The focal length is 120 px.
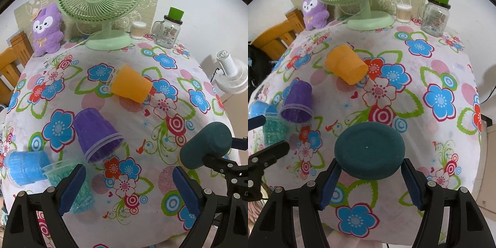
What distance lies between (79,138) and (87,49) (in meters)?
0.339

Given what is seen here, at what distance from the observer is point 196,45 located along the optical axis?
0.481 metres

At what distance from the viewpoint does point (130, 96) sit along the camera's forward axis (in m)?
0.231

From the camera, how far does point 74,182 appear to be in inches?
3.34

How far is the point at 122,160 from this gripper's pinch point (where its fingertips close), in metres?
0.083

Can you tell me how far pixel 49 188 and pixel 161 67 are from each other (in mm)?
378

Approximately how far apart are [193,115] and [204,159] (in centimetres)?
16.3

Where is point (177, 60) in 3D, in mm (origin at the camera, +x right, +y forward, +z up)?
(192, 351, 234)

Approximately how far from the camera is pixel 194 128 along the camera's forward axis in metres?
0.245

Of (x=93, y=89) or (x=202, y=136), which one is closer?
(x=202, y=136)

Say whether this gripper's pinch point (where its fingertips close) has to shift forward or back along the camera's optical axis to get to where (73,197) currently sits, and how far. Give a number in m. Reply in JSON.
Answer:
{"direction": "back", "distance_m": 0.048}

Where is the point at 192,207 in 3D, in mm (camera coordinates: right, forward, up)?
(50, 59, -60)

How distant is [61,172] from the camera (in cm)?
12.9

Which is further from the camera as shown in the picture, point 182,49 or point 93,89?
point 182,49

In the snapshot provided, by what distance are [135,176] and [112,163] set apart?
0.048 metres

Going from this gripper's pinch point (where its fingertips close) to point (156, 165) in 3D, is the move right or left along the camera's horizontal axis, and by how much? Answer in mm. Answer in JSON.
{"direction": "right", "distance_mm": 57}

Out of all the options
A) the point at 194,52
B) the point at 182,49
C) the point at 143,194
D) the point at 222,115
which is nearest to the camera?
the point at 143,194

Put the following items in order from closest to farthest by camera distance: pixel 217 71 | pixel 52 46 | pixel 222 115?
1. pixel 222 115
2. pixel 52 46
3. pixel 217 71

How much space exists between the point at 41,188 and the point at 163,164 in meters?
0.255

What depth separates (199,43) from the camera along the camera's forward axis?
0.463 m

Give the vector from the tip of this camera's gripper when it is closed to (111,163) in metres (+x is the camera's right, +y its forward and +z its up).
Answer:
(-0.028, 0.076, -0.026)

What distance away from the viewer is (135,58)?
0.327 meters

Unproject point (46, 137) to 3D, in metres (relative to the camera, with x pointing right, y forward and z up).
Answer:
(-0.167, 0.212, -0.025)

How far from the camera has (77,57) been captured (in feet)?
1.042

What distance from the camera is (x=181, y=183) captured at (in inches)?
3.26

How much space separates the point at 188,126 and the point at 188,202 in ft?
0.697

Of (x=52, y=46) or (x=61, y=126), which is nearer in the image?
(x=61, y=126)
